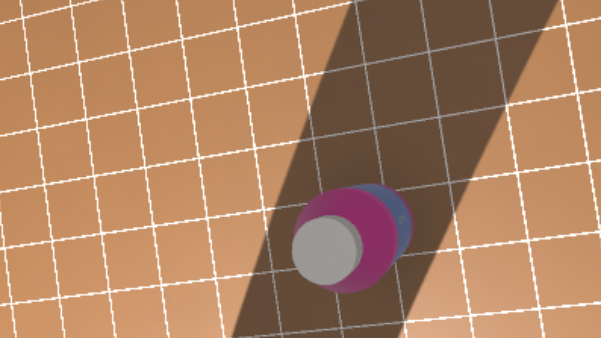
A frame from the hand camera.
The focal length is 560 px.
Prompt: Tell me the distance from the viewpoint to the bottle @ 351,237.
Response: 0.24m

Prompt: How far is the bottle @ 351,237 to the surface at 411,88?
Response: 0.14m

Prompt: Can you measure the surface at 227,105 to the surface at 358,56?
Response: 0.10m

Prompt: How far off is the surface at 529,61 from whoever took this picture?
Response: 0.33m

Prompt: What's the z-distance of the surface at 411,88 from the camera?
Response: 0.35m

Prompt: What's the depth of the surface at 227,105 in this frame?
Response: 0.39m

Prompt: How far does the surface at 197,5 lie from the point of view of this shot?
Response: 0.40m

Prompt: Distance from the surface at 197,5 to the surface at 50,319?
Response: 0.25m

